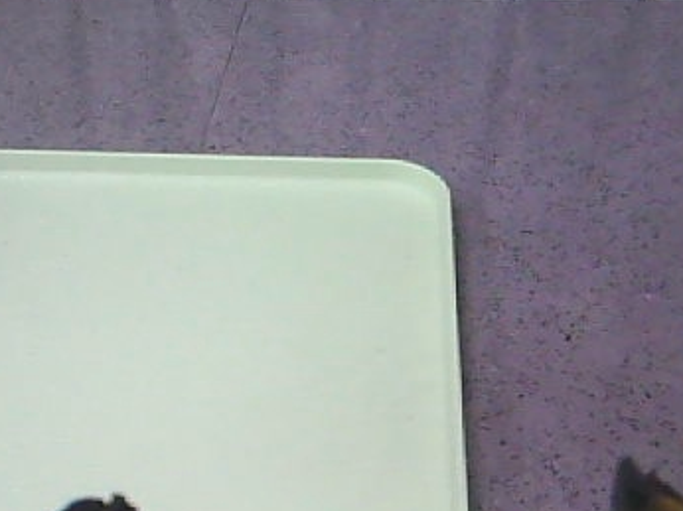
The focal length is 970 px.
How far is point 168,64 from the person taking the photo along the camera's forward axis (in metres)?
0.630

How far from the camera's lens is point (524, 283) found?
17.65 inches

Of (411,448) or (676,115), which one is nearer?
(411,448)

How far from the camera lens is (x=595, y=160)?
0.531 m

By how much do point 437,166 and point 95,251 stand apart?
0.186 meters

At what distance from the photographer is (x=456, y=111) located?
0.576m

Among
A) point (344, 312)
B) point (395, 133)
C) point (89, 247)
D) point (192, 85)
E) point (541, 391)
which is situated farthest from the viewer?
point (192, 85)

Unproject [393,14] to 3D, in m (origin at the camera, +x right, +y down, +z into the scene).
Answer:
(0.036, -0.166, 0.682)

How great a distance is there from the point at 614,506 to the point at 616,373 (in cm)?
29.8

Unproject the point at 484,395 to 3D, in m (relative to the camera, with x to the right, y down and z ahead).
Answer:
(0.058, 0.057, 0.391)

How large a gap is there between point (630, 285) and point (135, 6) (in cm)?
42.1

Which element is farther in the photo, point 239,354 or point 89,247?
point 89,247

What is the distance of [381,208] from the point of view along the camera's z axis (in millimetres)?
494

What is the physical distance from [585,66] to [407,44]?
0.377 ft

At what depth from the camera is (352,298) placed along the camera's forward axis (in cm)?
43.7

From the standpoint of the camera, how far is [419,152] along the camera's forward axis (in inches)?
21.22

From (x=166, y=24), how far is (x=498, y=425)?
16.28 inches

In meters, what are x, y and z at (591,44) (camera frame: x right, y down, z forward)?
(0.163, -0.137, 0.641)

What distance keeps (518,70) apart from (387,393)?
29.8cm

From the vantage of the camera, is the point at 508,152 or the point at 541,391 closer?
the point at 541,391

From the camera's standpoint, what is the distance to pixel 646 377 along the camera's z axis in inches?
15.69

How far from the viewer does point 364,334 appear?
1.371ft

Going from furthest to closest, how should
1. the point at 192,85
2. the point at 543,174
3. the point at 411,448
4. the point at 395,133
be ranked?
the point at 192,85 > the point at 395,133 > the point at 543,174 > the point at 411,448
